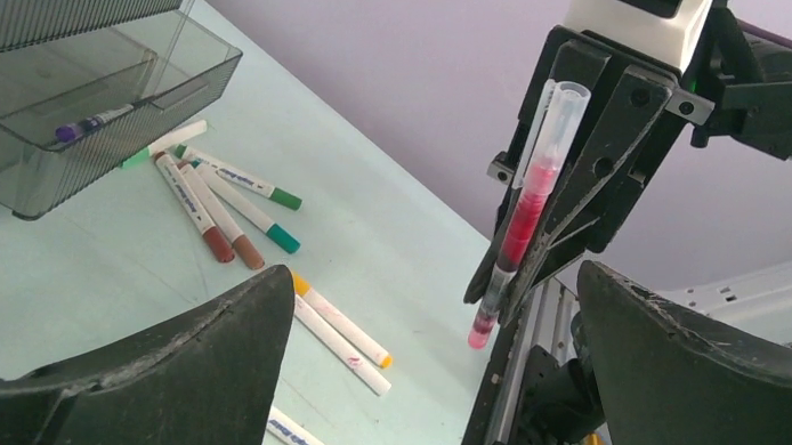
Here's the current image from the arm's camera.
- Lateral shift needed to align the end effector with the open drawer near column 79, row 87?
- left by 25.2 cm
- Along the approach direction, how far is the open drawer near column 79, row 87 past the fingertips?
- 20.7 cm
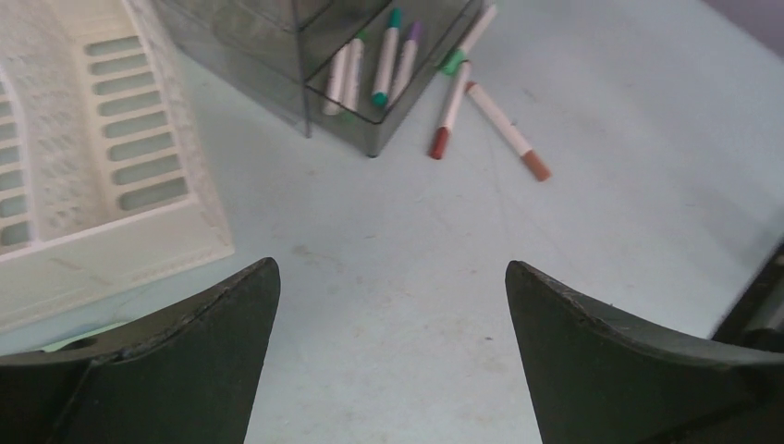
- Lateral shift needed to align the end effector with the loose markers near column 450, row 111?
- right by 5.7 cm
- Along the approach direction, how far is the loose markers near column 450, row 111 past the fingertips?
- 24.2 cm
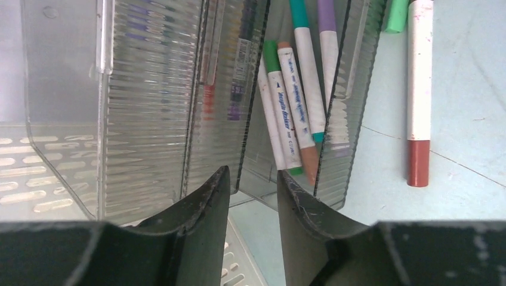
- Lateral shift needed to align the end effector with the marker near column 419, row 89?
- right by 10.6 cm
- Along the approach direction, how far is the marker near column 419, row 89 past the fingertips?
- 4.8 cm
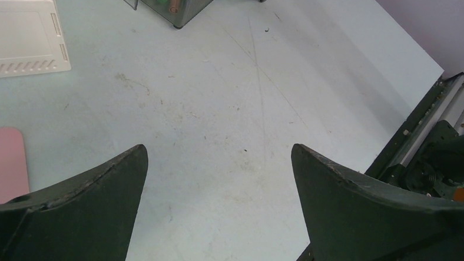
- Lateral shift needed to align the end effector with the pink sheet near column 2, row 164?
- left by 17.8 cm
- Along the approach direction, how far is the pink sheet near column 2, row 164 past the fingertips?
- 2.3 cm
